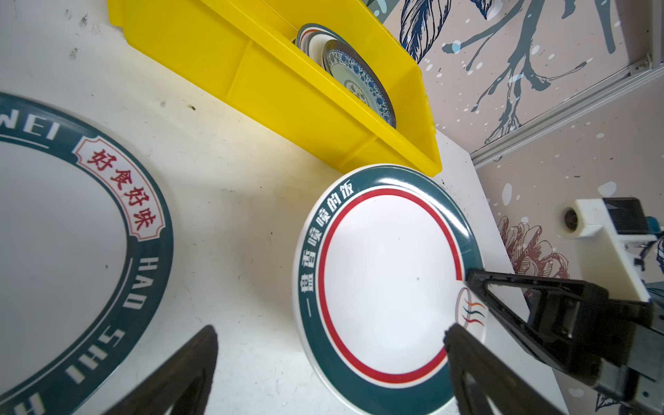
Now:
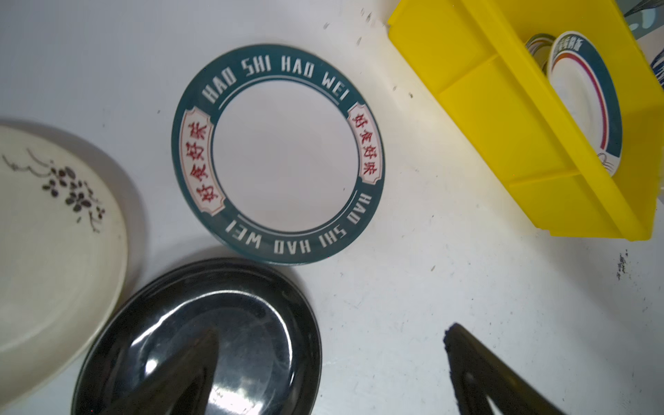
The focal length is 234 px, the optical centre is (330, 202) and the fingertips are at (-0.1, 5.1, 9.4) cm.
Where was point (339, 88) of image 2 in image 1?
[36, 124]
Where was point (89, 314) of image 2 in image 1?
out of view
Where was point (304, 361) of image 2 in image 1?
out of view
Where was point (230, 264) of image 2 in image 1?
out of view
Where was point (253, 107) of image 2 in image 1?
out of view
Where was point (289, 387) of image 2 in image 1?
out of view
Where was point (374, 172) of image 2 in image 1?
[154, 221]
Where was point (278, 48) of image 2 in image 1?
out of view
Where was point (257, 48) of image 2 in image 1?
out of view
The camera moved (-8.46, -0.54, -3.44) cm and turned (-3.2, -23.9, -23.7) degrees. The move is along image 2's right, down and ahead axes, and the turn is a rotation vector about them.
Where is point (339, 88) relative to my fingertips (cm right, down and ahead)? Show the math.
Same point in image 1: (36, 124)
Lens distortion: small
Corrected for the turn = (36, 124) rotated by (3.2, 23.9, 23.7) degrees = (241, 67)
Parallax in x = 241 − 339 = -98 px
Pixels from centre = 241 − 330 = -89 px
Depth = (focal length × move right − pixels from centre × move ahead) / parallax = (234 × (-8.46) − (-89) × (-3.44)) / (-98) = (-1979.64 − 306.16) / (-98) = -2285.8 / (-98) = 23.3 cm
Right of the camera ≈ 0.8 cm
Down from the camera ≈ -10.7 cm
From the fingertips = (right, down, depth) − fingertips = (0.8, -10.7, 23.3) − (-0.1, 5.1, 9.4) = (0.9, -15.8, 13.9) cm
If I closed now, would that point be between the fingertips? no
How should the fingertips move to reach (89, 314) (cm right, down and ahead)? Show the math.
Same point in image 1: out of view, so can't triangulate
Depth by eye ≈ 14.2 cm
Right of the camera ≈ -14.7 cm
Down from the camera ≈ 6.4 cm
From the fingertips = (right, down, depth) − fingertips = (-14.7, 6.4, 14.2) − (-0.1, 5.1, 9.4) = (-14.6, 1.3, 4.8) cm
If I closed now, would that point be between the fingertips? no
